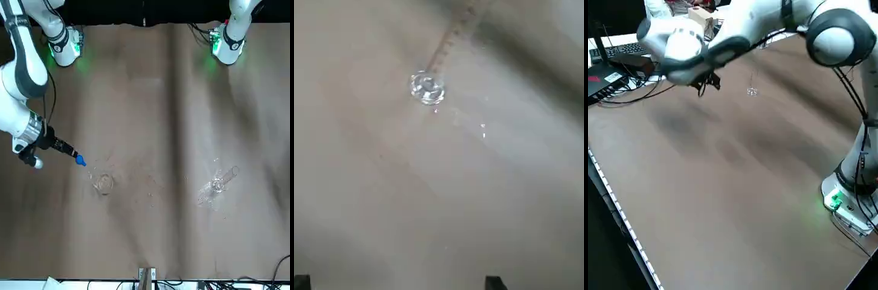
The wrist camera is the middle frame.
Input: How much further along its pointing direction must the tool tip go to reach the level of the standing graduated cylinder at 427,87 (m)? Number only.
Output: 0.330
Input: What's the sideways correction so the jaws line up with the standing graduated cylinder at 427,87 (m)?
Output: right: 0.021
